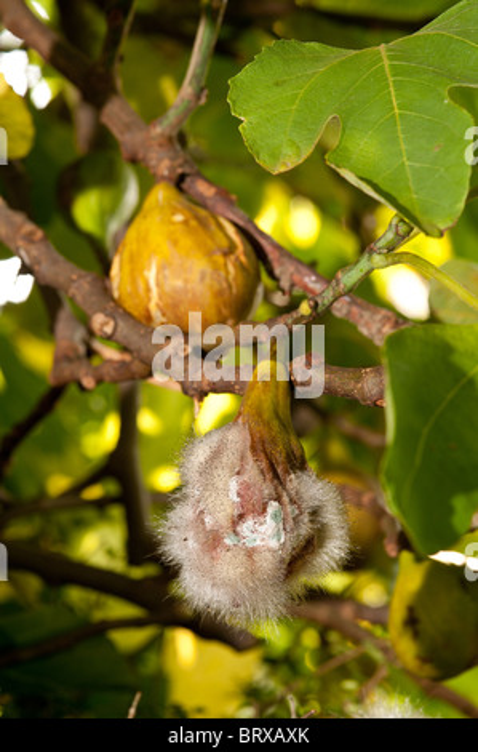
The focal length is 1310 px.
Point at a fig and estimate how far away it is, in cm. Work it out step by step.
Pixel: (183, 264)
Edges: (125, 234), (254, 300)
Span in the image = √((254 − 125)² + (300 − 234)²) = 145 px
True span ≈ 4.4 cm
Depth = focal length × true span / span in the image = 1310 × 4.4 / 145 = 39.8 cm
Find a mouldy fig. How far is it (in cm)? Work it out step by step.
Pixel: (251, 512)
Edges: (242, 624), (267, 362)
Span in the image = √((267 − 242)² + (624 − 362)²) = 263 px
True span ≈ 6.9 cm
Depth = focal length × true span / span in the image = 1310 × 6.9 / 263 = 34.4 cm
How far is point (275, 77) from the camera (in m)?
0.35
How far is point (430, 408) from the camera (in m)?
0.32
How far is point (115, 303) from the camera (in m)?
0.42
